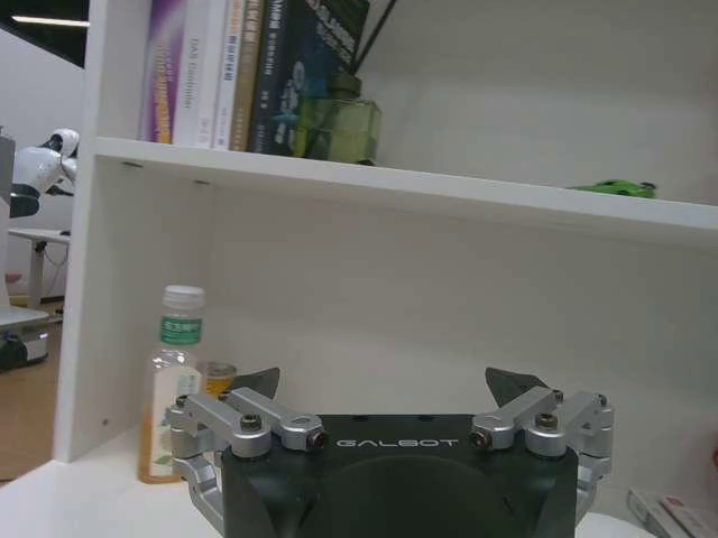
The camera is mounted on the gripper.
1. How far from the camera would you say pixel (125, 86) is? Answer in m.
Roughly 0.461 metres
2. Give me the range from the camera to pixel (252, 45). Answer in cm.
Roughly 45.0 centimetres
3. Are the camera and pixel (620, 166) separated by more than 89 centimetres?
No
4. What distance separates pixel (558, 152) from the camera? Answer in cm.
Roughly 57.1 centimetres
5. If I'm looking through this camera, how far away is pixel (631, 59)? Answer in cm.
Roughly 54.7 centimetres
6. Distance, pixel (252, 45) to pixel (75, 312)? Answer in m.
Roughly 0.328 metres
